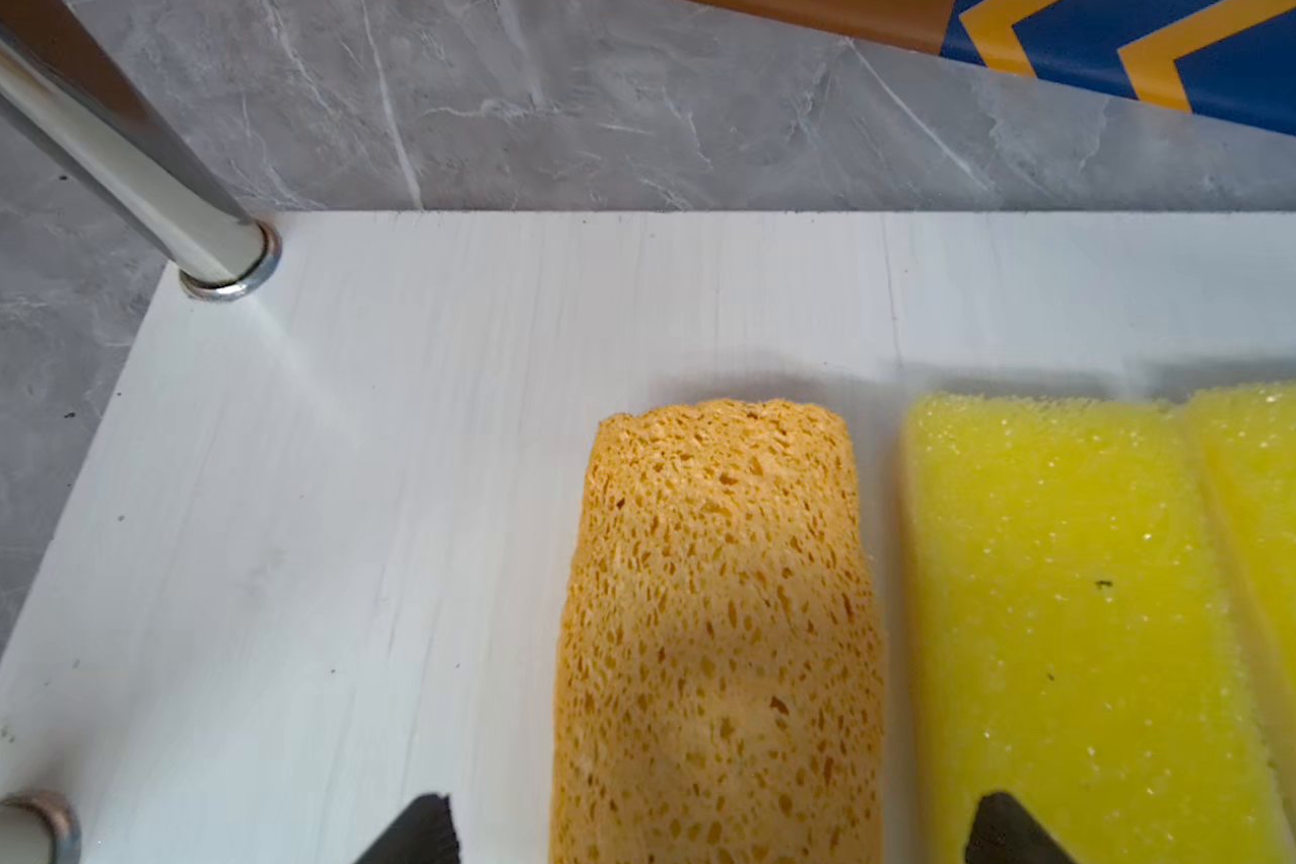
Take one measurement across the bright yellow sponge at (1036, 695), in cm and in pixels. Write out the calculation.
True size ≈ 7.2 cm
Endpoints: (915, 704), (1245, 680)
Apparent size = √((1245 - 915)² + (704 - 680)²) = 331 px
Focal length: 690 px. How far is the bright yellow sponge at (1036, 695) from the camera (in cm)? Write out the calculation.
Depth = focal length × true size / apparent size = 690 × 7.2 / 331 = 15.0 cm
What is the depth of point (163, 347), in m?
0.208
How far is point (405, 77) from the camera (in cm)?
35.1
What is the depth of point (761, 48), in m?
0.360
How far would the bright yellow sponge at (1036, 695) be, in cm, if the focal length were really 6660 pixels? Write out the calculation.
Depth = focal length × true size / apparent size = 6660 × 7.2 / 331 = 144.9 cm
